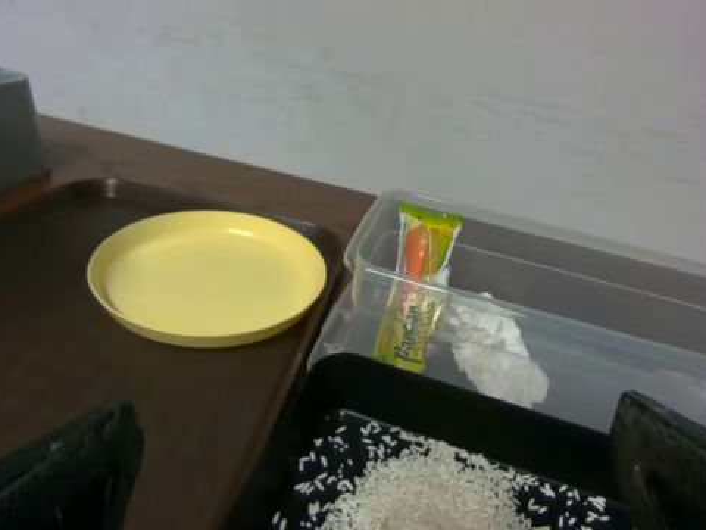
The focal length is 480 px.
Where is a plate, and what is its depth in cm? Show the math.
Pixel: (205, 277)
Edge pixels: (88, 278), (324, 278)
Span in the image = 324 − 88 = 236 px
True span ≈ 17.9 cm
Distance = focal length × true span ÷ span in the image = 480 × 17.9 ÷ 236 = 36.4 cm
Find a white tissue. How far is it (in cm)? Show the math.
Pixel: (509, 377)
Edge pixels: (464, 371), (520, 339)
Span in the image = √((520 − 464)² + (371 − 339)²) = 64 px
True span ≈ 4.4 cm
Distance = focal length × true span ÷ span in the image = 480 × 4.4 ÷ 64 = 33.0 cm
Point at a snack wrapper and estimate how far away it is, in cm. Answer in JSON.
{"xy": [431, 227], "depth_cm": 35.0}
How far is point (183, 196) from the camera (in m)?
0.51
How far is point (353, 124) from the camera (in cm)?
58.1
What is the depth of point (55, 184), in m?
0.51
